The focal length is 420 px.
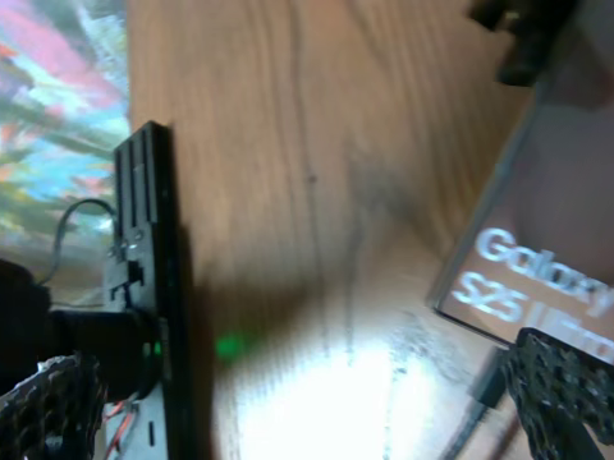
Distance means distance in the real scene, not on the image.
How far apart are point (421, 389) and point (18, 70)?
86.0 centimetres

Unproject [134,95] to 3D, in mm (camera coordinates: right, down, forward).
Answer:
(-185, -145, 434)

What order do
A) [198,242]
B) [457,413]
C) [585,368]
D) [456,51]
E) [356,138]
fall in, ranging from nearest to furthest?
1. [585,368]
2. [457,413]
3. [456,51]
4. [356,138]
5. [198,242]

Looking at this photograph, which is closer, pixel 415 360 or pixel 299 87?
pixel 415 360

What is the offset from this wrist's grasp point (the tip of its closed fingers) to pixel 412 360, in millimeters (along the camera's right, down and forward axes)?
(58, 32, 118)

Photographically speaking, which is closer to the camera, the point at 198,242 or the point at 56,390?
the point at 56,390

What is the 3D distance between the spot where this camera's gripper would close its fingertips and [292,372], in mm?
166

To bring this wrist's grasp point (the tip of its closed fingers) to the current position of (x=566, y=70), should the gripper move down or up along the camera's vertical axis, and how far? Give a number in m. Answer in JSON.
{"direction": "up", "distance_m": 0.092}

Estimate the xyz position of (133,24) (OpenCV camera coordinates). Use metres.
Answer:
(-0.202, -0.239, 0.470)

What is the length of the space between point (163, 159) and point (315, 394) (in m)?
0.241

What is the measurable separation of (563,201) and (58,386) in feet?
0.525

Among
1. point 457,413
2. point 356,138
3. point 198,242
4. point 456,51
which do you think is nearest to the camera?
point 457,413

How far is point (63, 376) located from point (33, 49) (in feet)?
2.688

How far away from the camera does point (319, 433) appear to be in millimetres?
234

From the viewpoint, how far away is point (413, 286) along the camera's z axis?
0.221 m

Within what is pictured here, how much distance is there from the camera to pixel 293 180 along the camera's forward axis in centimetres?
28.2

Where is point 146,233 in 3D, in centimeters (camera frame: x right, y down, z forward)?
(-12.6, 0.2, 31.9)

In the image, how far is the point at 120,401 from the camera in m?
0.271

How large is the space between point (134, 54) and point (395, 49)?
0.327 m

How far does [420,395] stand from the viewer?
0.680 ft

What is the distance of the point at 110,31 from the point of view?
69.0 centimetres

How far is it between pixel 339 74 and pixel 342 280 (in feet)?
0.451

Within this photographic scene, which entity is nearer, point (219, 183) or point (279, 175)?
point (279, 175)

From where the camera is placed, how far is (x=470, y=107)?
22.3 cm

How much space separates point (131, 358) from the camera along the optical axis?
0.267m

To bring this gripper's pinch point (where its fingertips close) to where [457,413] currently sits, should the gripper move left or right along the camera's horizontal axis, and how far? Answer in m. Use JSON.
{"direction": "right", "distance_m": 0.075}

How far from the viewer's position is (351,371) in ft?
0.757
